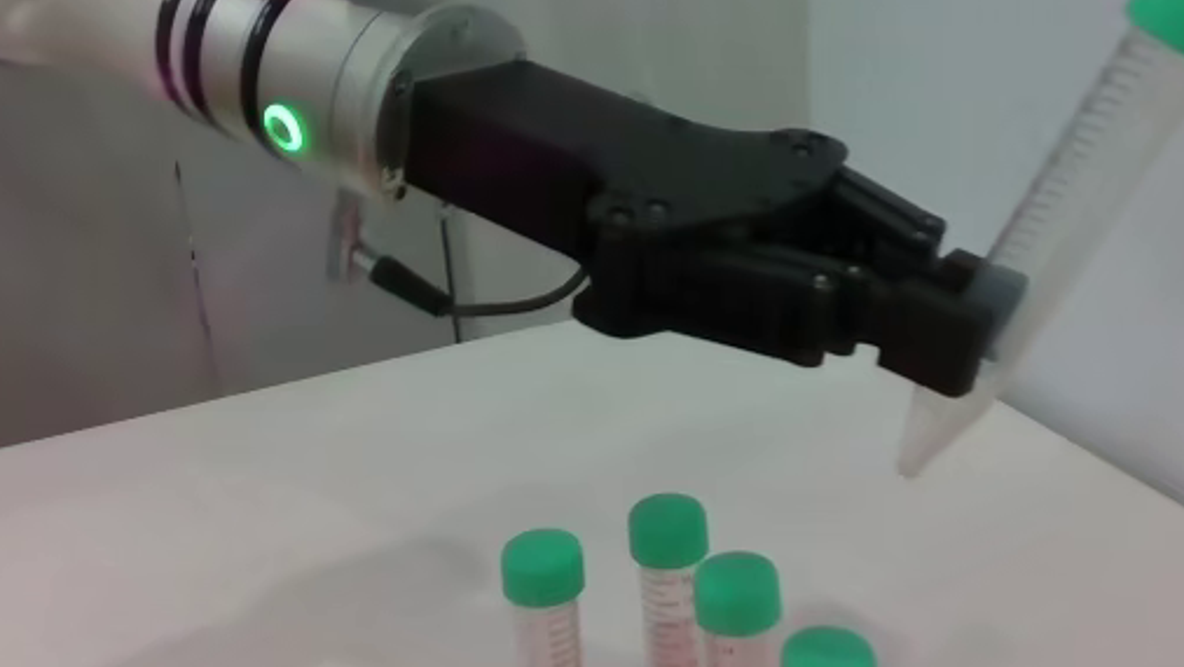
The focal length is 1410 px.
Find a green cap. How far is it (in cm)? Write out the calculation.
Pixel: (544, 558)
Opposite edges: (501, 568), (583, 568)
Span in the image = 583 - 501 = 82 px
True span ≈ 1.7 cm
Depth = focal length * true span / span in the image = 1410 * 1.7 / 82 = 29.2 cm
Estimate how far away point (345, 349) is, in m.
2.119
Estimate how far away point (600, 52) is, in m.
1.492
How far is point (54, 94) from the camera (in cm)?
187.5
